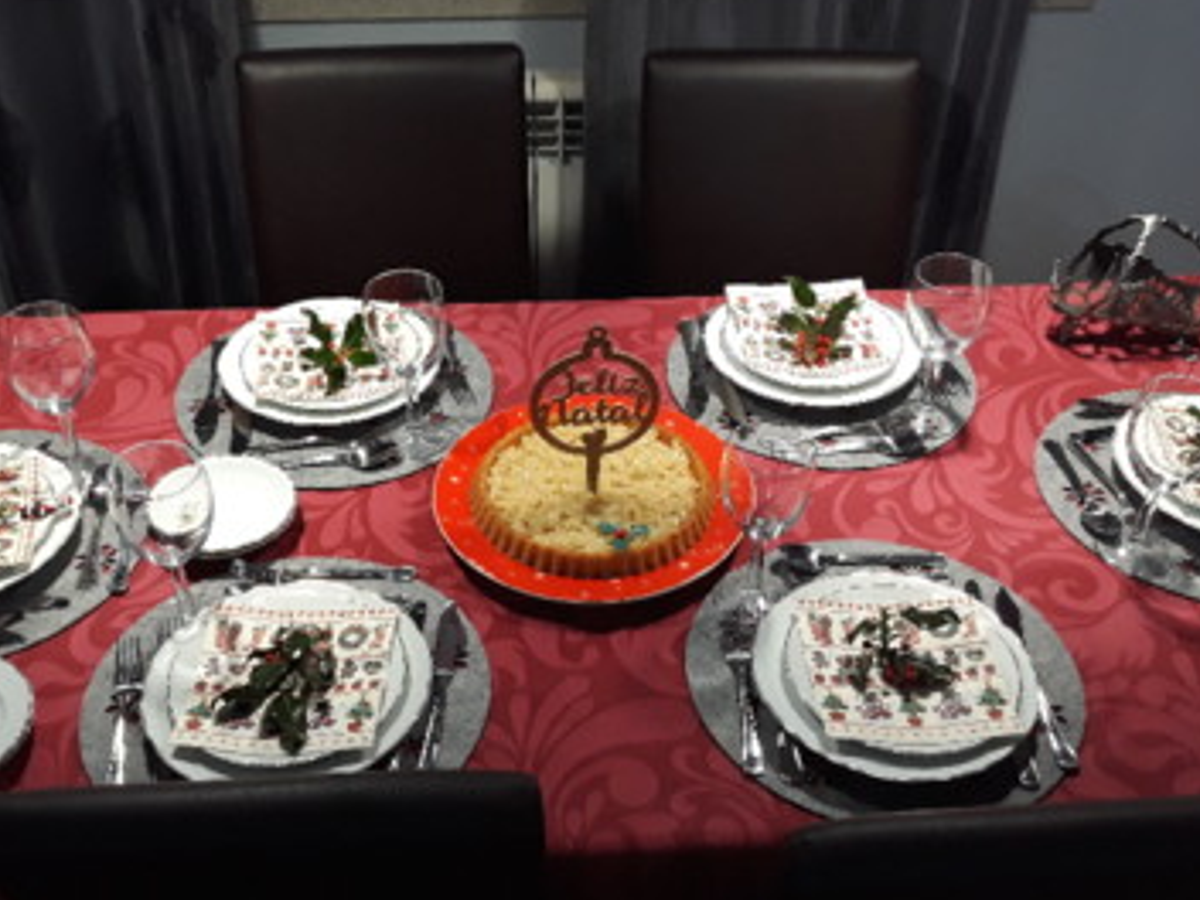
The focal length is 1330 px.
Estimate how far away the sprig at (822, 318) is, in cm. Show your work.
Edges: (805, 279), (805, 365)
True size ≈ 10.2 cm
Apparent size = 365 − 279 = 86 px
Distance = focal length × true size ÷ apparent size = 1330 × 10.2 ÷ 86 = 157.7 cm
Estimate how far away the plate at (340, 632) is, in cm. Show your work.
Edges: (144, 685), (434, 671)
True size ≈ 26.5 cm
Apparent size = √((434 − 144)² + (685 − 671)²) = 290 px
Distance = focal length × true size ÷ apparent size = 1330 × 26.5 ÷ 290 = 121.5 cm
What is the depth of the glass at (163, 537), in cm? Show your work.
Edges: (117, 453), (198, 614)
True size ≈ 16.8 cm
Apparent size = √((198 − 117)² + (614 − 453)²) = 180 px
Distance = focal length × true size ÷ apparent size = 1330 × 16.8 ÷ 180 = 124.1 cm
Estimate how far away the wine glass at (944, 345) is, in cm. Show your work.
Edges: (980, 259), (954, 430)
True size ≈ 19.4 cm
Apparent size = √((980 − 954)² + (430 − 259)²) = 173 px
Distance = focal length × true size ÷ apparent size = 1330 × 19.4 ÷ 173 = 149.1 cm
